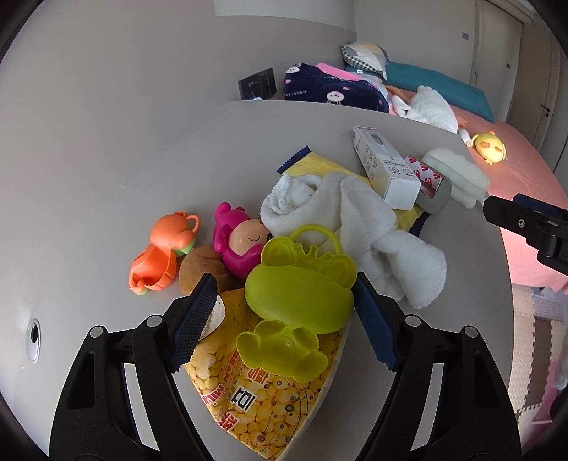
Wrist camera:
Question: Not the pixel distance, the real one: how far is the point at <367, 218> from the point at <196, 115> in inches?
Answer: Around 15.5 in

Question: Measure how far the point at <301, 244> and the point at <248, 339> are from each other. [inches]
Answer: Around 2.1 in

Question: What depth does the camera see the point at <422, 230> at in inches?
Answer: Around 6.6 in

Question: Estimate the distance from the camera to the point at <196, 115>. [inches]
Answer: Around 14.4 in

